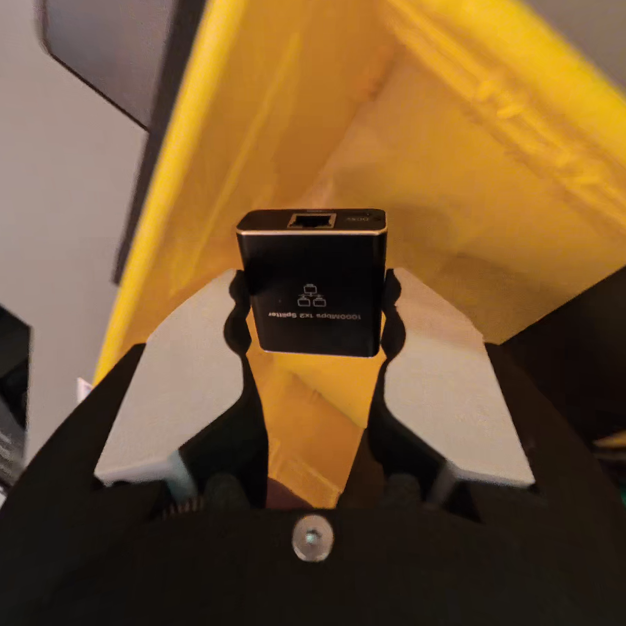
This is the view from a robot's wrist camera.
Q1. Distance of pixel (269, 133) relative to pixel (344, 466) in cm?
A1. approximately 20.3 cm

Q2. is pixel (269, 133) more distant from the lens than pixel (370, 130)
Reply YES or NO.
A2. NO

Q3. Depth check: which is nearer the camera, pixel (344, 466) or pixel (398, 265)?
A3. pixel (398, 265)

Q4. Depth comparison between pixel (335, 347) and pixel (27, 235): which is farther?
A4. pixel (27, 235)

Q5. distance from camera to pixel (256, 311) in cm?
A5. approximately 13.7 cm

